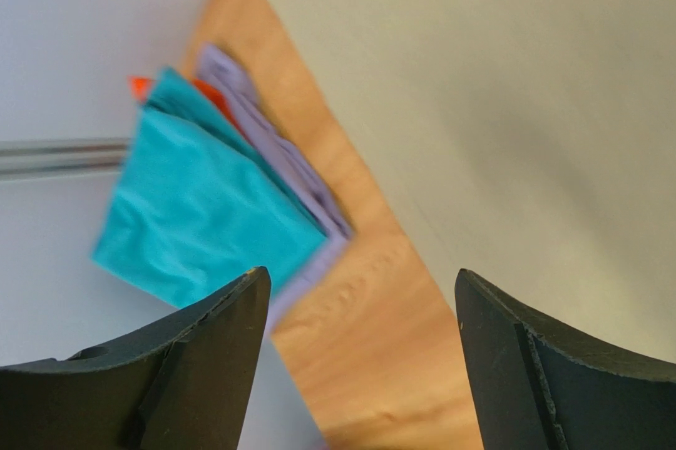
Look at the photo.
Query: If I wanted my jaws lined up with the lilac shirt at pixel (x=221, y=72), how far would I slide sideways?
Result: Left by 140 mm.
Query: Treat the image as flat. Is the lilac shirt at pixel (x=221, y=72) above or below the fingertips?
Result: Above.
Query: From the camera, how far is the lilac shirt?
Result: 389 mm.
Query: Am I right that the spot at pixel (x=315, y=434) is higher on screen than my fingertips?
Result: No.
